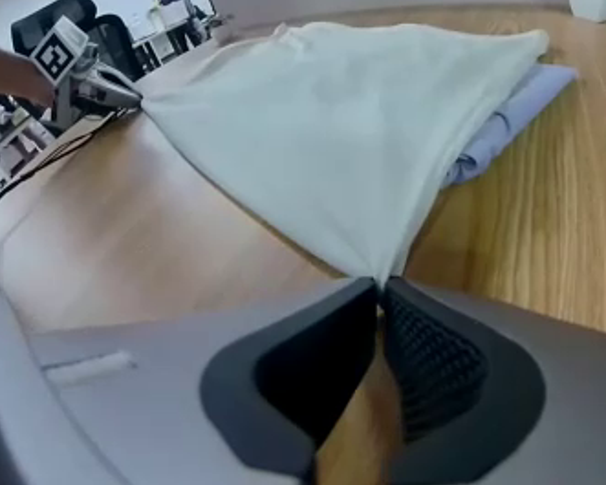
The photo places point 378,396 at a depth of 11.3 cm.
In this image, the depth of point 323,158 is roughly 16.4 cm.
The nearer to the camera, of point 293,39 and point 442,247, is point 442,247.
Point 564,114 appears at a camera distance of 12.0 cm.
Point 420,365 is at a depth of 9.0 cm.
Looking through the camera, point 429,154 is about 13.0 cm away.
